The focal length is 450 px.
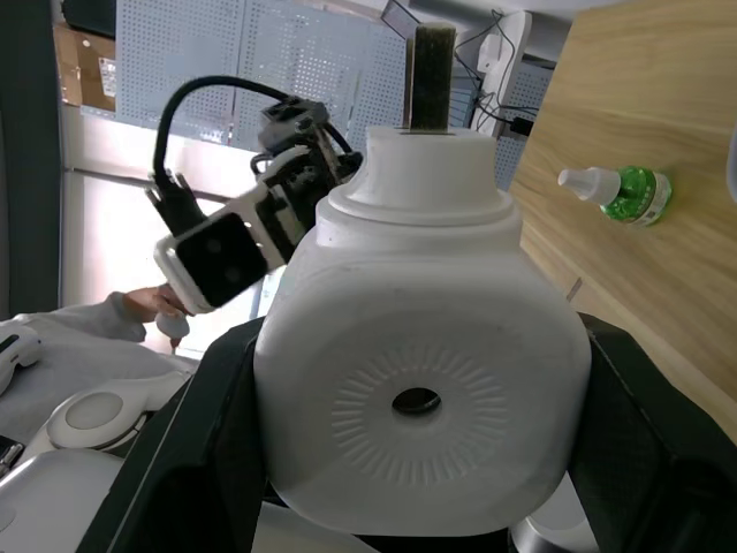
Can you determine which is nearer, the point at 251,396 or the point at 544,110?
the point at 251,396

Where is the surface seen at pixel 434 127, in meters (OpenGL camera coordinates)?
(0.011, 0.026, -0.077)

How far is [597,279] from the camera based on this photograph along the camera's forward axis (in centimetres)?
45.0

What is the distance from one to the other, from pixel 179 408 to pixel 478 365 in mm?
47

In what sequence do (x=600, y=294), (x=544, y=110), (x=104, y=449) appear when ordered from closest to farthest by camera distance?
(x=104, y=449) → (x=600, y=294) → (x=544, y=110)

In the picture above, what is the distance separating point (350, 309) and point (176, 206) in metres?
0.186

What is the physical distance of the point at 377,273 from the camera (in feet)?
0.225

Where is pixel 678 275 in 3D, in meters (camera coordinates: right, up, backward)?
(0.245, 0.001, -0.350)

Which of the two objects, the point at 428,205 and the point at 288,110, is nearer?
the point at 428,205

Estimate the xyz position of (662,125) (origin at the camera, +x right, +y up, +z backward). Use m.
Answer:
(0.274, 0.141, -0.411)

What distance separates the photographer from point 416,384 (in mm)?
76

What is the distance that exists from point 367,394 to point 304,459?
1.6 centimetres

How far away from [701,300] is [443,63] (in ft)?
1.131

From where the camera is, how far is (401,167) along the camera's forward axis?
7.0cm

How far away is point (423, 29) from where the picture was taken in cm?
7.2

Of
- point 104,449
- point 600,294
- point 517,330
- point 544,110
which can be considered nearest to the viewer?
point 517,330

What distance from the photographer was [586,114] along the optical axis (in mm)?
548

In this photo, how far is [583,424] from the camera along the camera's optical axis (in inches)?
3.11

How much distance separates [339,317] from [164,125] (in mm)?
198

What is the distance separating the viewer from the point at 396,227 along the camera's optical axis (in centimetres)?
7.0

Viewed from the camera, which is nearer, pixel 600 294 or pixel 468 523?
pixel 468 523

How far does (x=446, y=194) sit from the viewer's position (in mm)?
70
